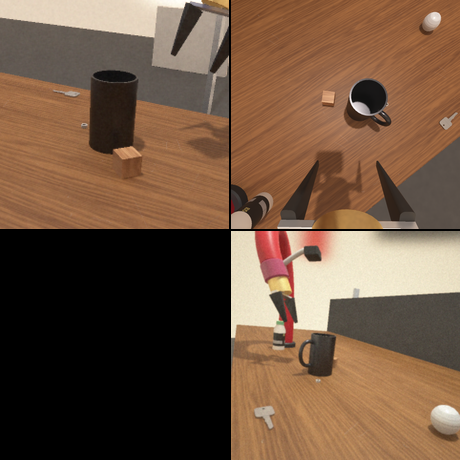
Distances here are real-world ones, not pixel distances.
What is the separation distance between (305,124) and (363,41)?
0.920ft

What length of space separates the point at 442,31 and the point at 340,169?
490mm

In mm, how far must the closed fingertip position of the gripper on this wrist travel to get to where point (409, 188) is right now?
990

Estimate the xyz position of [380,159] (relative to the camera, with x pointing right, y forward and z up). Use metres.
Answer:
(0.087, 0.299, -0.111)

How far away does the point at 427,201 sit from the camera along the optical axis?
35.04 inches

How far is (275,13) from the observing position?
346mm

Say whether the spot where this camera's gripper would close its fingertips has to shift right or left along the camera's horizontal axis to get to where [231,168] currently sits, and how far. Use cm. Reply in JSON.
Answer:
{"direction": "left", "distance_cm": 26.9}

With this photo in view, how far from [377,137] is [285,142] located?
0.230 m

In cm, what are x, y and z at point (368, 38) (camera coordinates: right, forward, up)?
(6.6, 34.6, 21.7)

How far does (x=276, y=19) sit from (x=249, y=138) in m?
0.333

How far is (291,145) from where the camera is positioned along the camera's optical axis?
0.968 ft

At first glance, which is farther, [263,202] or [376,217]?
[376,217]

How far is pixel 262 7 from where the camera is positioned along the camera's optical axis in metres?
0.347

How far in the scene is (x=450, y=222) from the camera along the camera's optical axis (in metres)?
0.875

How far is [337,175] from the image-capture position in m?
0.290

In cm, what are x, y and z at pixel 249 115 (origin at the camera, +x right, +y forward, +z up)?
(-23.9, 30.2, -0.3)

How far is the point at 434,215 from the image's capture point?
0.878 m

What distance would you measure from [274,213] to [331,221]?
0.949ft

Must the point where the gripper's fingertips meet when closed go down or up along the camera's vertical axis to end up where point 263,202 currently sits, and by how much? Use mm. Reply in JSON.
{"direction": "down", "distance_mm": 112}

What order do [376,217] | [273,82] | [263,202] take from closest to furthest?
[263,202] → [273,82] → [376,217]

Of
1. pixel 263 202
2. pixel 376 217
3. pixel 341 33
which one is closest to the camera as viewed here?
pixel 263 202

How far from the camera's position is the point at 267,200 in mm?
261

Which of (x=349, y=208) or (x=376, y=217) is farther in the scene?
(x=376, y=217)

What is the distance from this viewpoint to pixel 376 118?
282mm

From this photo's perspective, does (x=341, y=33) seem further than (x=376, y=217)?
No

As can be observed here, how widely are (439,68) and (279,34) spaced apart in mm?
460

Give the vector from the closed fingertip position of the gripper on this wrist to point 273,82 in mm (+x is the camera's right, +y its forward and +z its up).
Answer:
(-191, 142, 153)
